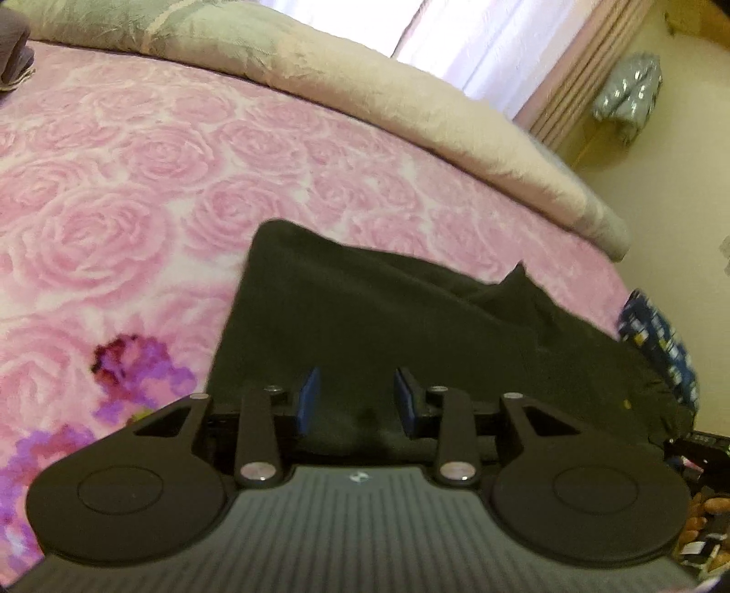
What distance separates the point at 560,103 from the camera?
1.541 metres

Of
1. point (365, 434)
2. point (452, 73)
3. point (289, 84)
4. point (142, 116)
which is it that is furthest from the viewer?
point (452, 73)

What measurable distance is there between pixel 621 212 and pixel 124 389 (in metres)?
2.264

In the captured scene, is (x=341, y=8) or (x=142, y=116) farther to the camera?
(x=341, y=8)

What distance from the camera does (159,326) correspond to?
0.589ft

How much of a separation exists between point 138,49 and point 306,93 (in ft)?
1.235

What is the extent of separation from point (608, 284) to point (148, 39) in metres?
1.189

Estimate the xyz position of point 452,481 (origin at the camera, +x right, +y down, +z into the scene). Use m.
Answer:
(0.018, 0.036, 0.056)

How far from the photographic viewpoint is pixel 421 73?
92.3 cm

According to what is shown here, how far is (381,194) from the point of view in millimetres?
433

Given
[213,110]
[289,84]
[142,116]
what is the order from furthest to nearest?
[289,84], [213,110], [142,116]

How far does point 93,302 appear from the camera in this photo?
0.535 feet

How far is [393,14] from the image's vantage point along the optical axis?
4.233ft

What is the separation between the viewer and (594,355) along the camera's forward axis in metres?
0.334

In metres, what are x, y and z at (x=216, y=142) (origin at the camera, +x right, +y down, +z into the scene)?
(-0.166, -0.174, 0.347)

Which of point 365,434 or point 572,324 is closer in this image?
point 365,434

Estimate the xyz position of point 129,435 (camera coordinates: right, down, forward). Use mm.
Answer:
(-54, 34, 62)

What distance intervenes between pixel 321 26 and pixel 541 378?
5.929 ft

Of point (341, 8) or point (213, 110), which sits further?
point (341, 8)

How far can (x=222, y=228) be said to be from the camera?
0.260m

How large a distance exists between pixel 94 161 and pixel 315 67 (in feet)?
1.485

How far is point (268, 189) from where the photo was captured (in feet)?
1.080

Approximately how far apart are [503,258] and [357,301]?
1.084 ft
